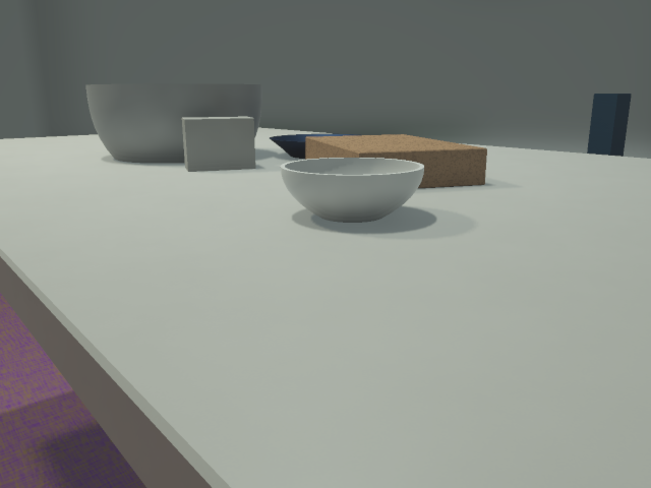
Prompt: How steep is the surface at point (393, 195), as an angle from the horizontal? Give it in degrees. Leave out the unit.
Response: 59

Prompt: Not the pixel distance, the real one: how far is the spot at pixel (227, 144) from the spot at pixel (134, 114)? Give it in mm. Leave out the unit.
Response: 124

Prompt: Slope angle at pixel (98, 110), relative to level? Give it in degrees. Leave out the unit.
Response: 84

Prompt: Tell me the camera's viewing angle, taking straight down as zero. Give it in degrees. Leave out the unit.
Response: 75

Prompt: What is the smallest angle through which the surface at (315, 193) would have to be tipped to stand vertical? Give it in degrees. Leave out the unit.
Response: 27

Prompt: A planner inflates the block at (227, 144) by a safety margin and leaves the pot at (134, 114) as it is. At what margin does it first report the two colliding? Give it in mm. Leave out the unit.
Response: 22

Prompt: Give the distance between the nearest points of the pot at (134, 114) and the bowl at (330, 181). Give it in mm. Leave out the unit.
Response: 288

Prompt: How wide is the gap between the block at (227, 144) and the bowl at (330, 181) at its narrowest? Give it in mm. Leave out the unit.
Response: 219

